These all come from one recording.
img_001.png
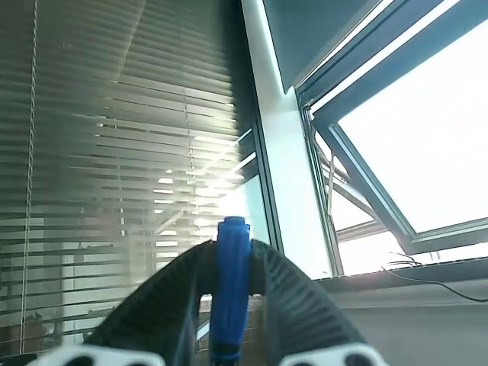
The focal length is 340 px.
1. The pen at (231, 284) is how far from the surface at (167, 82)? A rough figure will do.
roughly 81 cm
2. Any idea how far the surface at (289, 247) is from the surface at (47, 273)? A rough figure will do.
roughly 53 cm
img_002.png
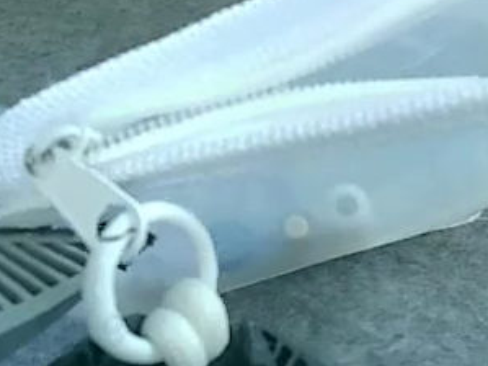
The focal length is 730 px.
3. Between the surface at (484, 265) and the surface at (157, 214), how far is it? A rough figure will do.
roughly 21 cm
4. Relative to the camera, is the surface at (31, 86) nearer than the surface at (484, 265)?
no
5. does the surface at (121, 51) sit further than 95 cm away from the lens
no
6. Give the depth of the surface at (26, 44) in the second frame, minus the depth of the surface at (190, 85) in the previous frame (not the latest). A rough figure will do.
-42 cm
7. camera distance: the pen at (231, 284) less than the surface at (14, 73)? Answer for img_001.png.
yes
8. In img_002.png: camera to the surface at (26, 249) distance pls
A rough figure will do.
roughly 14 cm
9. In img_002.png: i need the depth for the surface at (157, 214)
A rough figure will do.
roughly 13 cm
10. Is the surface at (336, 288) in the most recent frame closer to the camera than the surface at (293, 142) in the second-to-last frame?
yes
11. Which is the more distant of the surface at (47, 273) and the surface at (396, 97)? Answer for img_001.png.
the surface at (396, 97)
